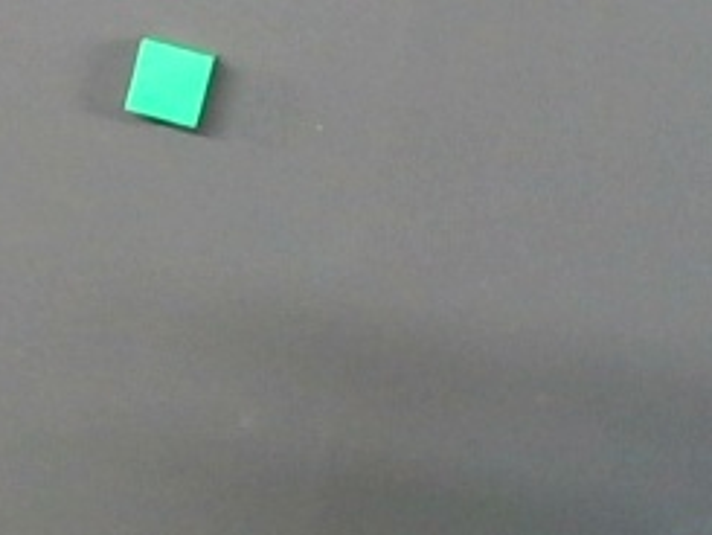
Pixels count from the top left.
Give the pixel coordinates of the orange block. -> Orange block not found.
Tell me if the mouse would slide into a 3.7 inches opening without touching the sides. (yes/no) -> No mouse in view.
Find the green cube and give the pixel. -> (x=172, y=82)
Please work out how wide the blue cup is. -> Not in frame.
